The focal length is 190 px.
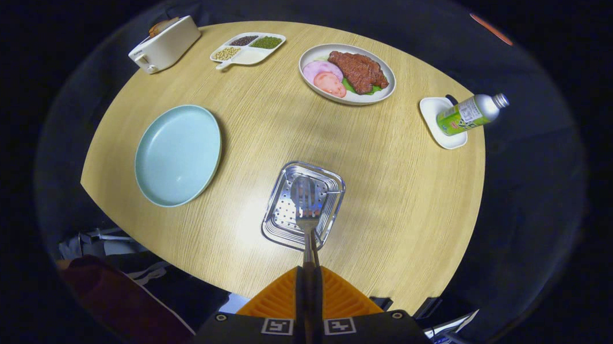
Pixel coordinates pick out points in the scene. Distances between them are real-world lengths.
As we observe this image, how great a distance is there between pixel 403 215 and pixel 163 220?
0.460m

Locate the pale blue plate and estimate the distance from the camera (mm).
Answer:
[179, 154], 297 mm

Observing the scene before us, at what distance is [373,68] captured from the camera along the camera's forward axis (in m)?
0.326

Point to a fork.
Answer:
(309,207)

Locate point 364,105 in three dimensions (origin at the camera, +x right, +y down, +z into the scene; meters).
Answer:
(0.113, -0.154, 0.344)

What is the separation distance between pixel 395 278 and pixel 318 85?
17.75 inches

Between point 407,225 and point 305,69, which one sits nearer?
point 407,225

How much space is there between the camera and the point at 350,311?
0.068 meters

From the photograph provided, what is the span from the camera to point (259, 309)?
0.071 metres

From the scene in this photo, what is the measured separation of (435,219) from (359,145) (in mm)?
232

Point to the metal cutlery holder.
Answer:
(333, 186)

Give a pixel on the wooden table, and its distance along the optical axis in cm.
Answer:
(397, 219), 30.2 cm

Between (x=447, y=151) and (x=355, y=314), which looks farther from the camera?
(x=447, y=151)

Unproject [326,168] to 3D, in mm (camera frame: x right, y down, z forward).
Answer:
(34, -7, 313)

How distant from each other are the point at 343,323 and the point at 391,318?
0.023m

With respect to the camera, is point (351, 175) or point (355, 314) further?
point (351, 175)

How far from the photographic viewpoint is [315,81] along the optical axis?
32.6cm

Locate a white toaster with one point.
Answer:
(164,45)

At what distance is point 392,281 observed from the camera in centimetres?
27.6

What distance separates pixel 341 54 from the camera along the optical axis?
330 mm

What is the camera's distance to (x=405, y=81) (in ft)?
1.196

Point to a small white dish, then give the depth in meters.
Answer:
(439, 136), 0.334 meters

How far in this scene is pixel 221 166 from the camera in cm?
30.2
